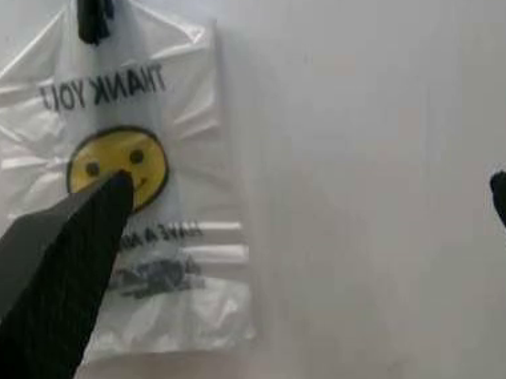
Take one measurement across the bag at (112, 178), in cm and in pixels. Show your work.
Real size ~ 29.8 cm
Edges: (10, 195), (229, 160)
Apparent size = sqrt((229 - 10)**2 + (195 - 160)**2) = 222 px
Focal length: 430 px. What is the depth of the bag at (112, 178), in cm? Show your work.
Distance from the camera = focal length * real size / apparent size = 430 * 29.8 / 222 = 57.7 cm
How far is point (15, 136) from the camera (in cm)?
56.4
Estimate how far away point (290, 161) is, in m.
0.581
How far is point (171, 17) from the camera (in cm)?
54.4
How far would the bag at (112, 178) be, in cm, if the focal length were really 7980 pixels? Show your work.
Distance from the camera = focal length * real size / apparent size = 7980 * 29.8 / 222 = 1071.2 cm
